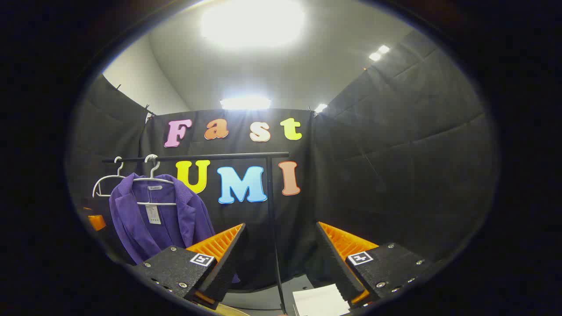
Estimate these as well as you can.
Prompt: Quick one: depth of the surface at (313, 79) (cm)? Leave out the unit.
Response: 221.3

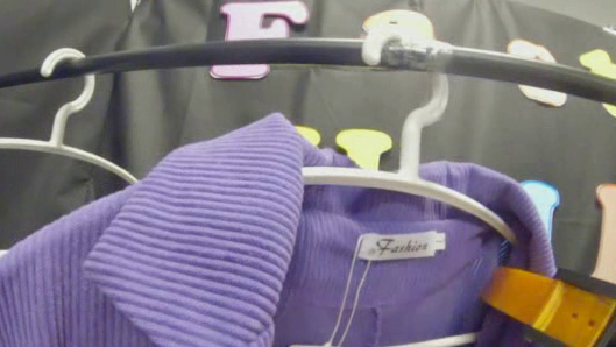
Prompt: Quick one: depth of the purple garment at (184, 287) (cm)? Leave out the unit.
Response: 8.8

